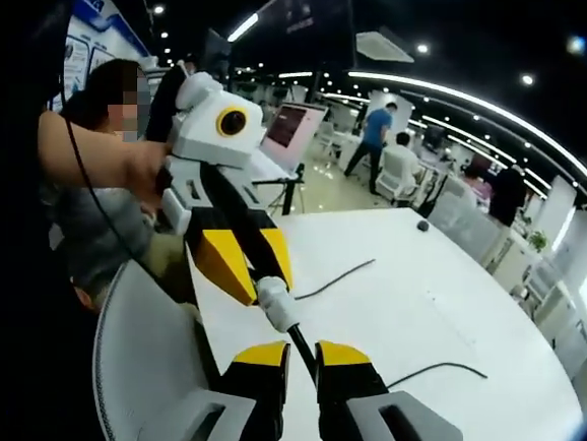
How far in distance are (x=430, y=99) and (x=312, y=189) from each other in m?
4.174

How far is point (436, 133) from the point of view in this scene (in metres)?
2.774

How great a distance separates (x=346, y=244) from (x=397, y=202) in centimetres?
236.1

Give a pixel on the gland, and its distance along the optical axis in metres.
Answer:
(275, 304), 0.110 metres

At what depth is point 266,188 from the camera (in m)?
2.209

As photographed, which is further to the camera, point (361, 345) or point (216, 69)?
point (216, 69)

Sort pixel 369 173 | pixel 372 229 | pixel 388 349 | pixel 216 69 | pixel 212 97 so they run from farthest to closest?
pixel 369 173 > pixel 216 69 > pixel 372 229 > pixel 388 349 > pixel 212 97

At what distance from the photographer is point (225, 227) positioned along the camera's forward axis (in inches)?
5.15

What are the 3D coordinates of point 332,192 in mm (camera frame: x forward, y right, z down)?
(3218, 593, -429)

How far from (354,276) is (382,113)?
11.277 ft

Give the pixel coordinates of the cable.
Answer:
(304, 347)

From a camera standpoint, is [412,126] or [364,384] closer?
[364,384]

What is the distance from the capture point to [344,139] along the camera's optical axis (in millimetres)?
4083

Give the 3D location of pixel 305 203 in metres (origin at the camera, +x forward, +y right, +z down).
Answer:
(2.714, 0.148, -0.213)

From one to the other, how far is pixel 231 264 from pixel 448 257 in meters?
0.993

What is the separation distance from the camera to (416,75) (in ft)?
10.121

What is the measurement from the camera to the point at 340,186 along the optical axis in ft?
11.638

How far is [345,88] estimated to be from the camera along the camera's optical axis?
5.263 metres

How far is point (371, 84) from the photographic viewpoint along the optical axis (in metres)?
4.803
